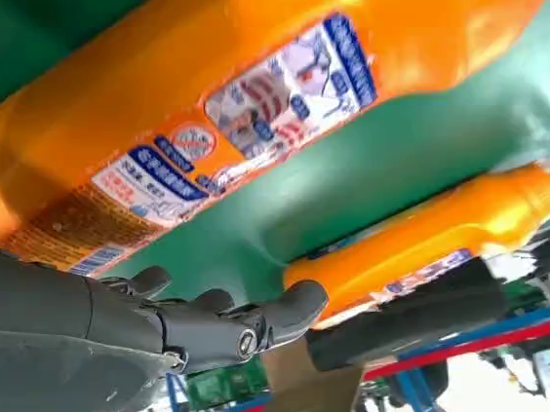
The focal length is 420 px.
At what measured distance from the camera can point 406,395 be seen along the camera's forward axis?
2.372 meters

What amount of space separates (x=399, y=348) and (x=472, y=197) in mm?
297

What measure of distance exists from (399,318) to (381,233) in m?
0.178

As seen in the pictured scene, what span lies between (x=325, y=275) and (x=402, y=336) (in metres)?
0.199

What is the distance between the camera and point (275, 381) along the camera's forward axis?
85.4 cm

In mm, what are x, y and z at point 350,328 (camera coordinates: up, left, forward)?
(-170, -102, 601)

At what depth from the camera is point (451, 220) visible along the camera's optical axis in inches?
15.62

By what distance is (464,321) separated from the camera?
58.8cm

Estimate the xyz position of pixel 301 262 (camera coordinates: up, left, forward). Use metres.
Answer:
(-0.061, -0.027, 0.467)

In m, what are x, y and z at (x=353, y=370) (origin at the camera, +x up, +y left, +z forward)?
(-0.295, -0.137, 0.780)

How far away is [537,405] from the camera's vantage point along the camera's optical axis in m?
3.412

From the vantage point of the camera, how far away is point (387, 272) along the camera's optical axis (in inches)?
16.48

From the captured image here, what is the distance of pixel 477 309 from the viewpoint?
1.935ft

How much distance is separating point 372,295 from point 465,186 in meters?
0.135

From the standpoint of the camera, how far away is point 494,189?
0.392m

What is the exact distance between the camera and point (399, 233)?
1.375 ft

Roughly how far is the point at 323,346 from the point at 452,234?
0.339 meters
